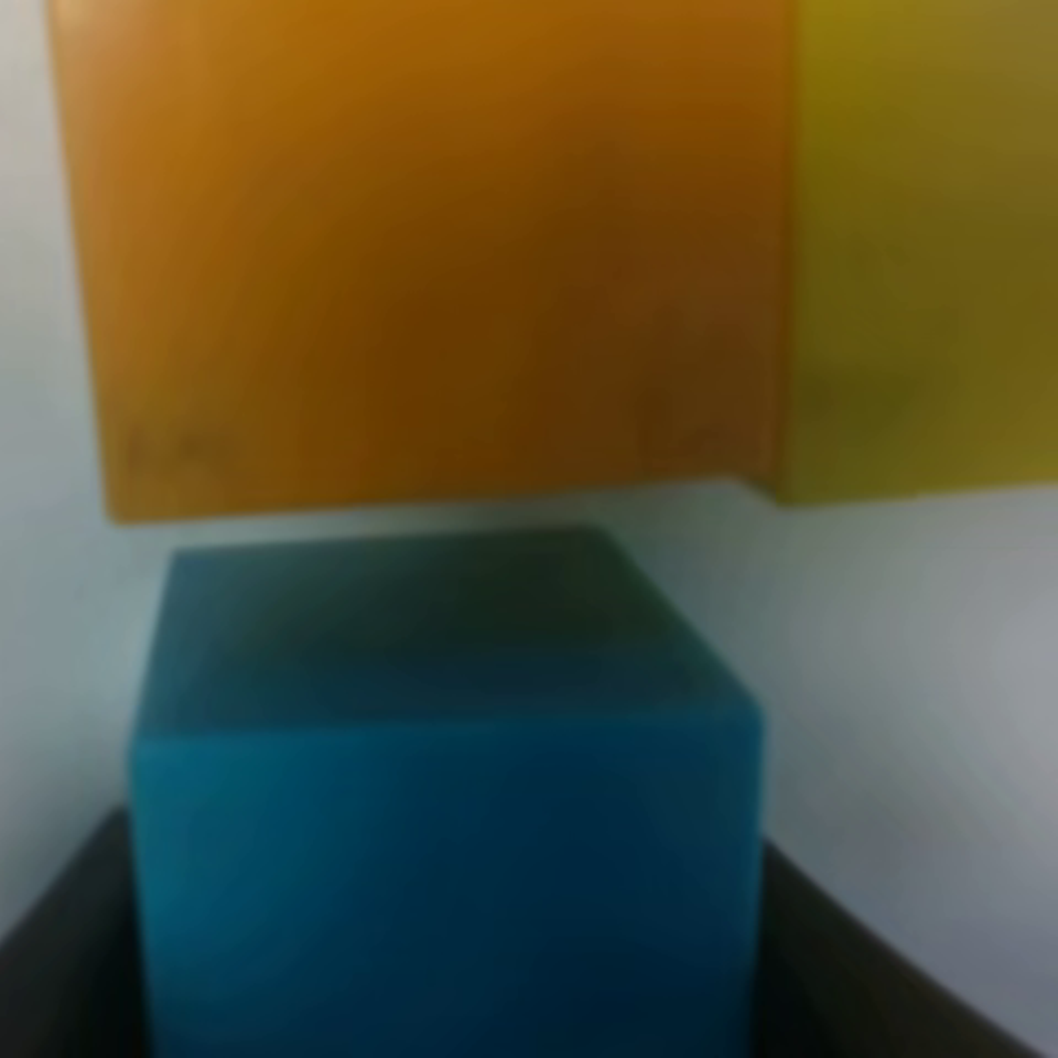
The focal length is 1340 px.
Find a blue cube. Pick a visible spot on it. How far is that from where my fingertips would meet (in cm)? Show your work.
Where the fingertips would meet: at (385, 865), depth ≈ 12.0 cm
Blue cube: at (448, 772), depth ≈ 9.2 cm
Forward = object depth - fingertip depth = 9.2 - 12.0 = -2.8 cm
Right of the fingertips ≈ 0.4 cm
Down from the fingertips ≈ -1.3 cm
Straight-line distance = sqrt(forward^2 + right^2 + down^2) = sqrt((-2.8)^2 + 0.4^2 + (-1.3)^2) = 3.1 cm
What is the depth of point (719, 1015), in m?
0.099
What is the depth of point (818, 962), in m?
0.105
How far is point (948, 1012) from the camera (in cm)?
9.5
